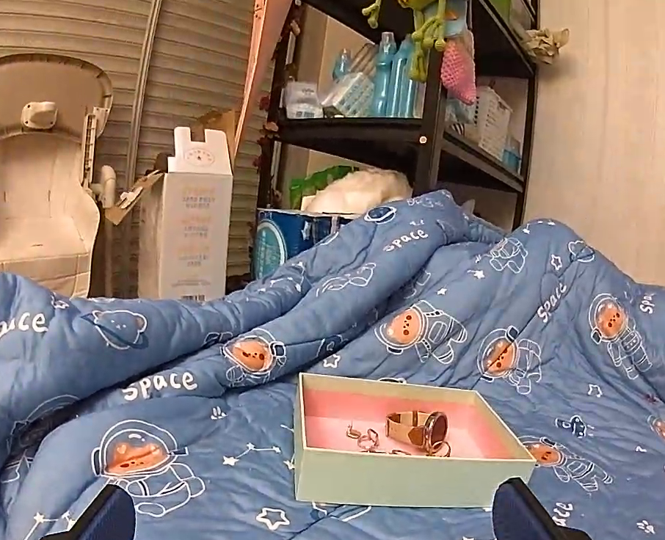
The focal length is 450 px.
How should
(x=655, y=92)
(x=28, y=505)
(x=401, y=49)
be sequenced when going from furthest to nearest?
(x=655, y=92), (x=401, y=49), (x=28, y=505)

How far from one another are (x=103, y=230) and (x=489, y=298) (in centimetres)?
113.1

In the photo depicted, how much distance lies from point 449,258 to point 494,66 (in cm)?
116.0

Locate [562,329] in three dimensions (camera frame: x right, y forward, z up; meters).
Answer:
(0.333, 0.589, -0.073)

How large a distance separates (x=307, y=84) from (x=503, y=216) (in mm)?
873

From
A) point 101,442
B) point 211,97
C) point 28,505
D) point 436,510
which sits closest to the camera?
point 28,505

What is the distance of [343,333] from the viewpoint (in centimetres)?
55.3

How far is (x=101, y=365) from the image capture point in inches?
13.70

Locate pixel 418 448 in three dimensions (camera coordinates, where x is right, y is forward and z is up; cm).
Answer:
(8.6, 41.3, -17.3)

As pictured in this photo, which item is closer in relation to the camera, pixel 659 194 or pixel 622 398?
pixel 622 398

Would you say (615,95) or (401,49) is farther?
(615,95)

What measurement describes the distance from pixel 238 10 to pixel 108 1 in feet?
2.01

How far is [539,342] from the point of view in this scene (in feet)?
1.90

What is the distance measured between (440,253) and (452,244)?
0.166 feet

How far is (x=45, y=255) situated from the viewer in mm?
1059

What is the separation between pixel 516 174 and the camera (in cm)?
138.7

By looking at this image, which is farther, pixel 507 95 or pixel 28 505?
pixel 507 95

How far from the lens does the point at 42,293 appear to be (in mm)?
345

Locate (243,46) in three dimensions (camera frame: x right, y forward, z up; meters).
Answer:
(-0.372, 1.790, 1.002)

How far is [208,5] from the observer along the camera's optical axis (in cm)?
158.9

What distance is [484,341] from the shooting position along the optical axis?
56.5 centimetres

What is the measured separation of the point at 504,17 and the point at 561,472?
129.2 cm

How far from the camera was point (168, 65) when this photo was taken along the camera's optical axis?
152.2 centimetres
